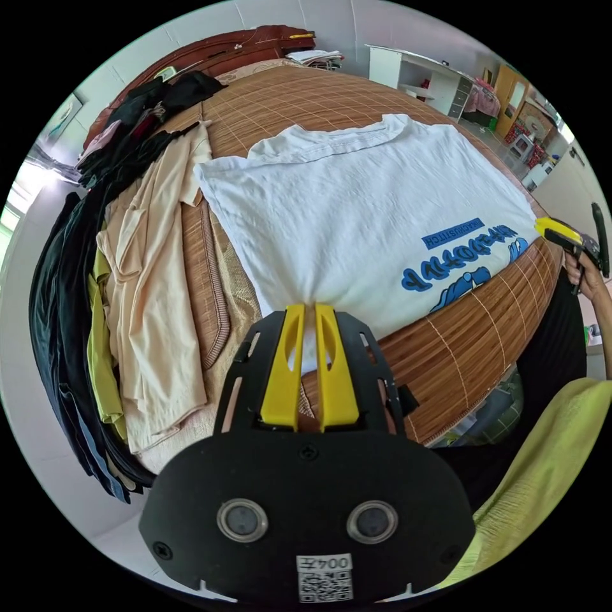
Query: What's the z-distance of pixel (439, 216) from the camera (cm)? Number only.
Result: 19.5
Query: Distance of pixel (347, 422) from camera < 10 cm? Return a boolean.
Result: True
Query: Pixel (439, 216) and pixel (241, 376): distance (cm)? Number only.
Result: 29.8
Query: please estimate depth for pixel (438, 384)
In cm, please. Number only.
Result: 13.5
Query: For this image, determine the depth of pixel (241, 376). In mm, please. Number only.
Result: 75
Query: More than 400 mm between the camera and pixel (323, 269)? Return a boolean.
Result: False
